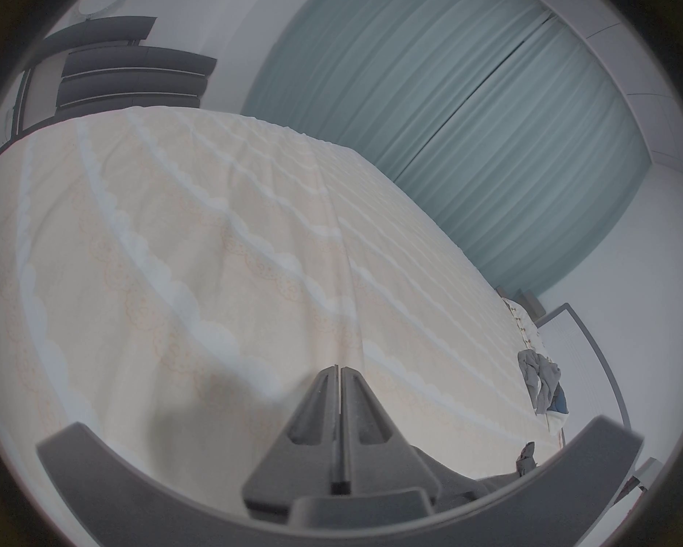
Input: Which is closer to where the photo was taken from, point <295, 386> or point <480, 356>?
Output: Point <295, 386>
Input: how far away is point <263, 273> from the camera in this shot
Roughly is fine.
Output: 131 mm
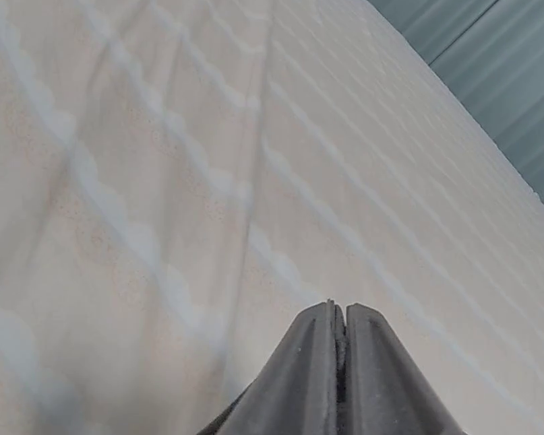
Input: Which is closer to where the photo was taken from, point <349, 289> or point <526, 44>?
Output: Point <349, 289>
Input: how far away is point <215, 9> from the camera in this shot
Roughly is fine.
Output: 364 mm
